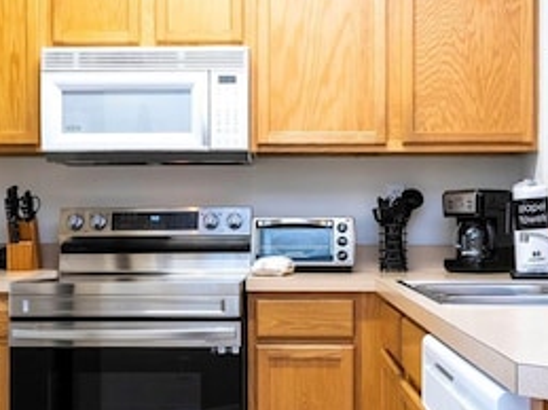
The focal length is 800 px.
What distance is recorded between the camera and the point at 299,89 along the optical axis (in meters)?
3.02

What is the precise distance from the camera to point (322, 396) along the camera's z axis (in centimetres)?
267

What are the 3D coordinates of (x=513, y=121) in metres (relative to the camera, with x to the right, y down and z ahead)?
(0.88, -0.31, 2.99)

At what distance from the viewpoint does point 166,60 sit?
116 inches

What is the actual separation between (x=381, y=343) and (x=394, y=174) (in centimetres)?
90

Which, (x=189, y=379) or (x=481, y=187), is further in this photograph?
(x=481, y=187)

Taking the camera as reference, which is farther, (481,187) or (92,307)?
(481,187)

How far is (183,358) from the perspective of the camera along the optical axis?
262 centimetres

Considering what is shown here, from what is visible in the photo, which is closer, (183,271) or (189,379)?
(189,379)

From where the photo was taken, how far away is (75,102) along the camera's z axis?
2942 mm

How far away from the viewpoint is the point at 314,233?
3.08 m

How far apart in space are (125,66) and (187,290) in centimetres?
89

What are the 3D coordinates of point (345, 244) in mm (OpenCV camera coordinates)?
(271, 149, 3055)

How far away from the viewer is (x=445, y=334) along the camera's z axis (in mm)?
1489

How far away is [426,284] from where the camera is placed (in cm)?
238

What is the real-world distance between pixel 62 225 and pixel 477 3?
1.79m

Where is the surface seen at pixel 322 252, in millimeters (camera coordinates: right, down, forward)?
(184, 182, 3064)

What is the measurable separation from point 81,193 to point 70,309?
804 millimetres

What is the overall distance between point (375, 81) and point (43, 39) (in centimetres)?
125

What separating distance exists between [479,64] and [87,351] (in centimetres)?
174

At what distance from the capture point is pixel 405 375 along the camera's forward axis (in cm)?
210
